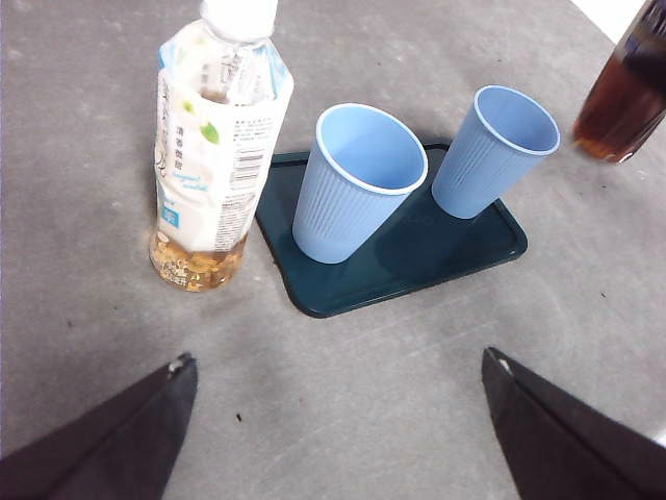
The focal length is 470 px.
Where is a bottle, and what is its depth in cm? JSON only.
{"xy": [225, 83], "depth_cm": 21.4}
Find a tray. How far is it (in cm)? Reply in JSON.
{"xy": [424, 247], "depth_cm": 43.9}
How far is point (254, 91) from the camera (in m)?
0.22
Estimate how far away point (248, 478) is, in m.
0.29
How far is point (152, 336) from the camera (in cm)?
31.5
